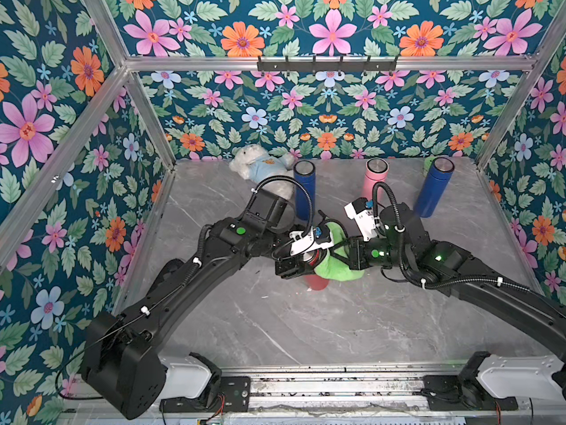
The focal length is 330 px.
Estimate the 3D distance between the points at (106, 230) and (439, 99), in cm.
108.3
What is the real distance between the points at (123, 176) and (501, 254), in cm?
117.6
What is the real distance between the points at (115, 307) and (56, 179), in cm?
44.2
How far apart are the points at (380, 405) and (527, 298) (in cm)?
45.1
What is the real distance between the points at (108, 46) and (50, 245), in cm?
54.3
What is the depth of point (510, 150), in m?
1.099
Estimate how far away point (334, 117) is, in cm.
111.9
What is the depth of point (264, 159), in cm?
111.3
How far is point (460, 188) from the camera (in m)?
1.151
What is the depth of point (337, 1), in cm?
83.2
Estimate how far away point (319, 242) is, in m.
0.661
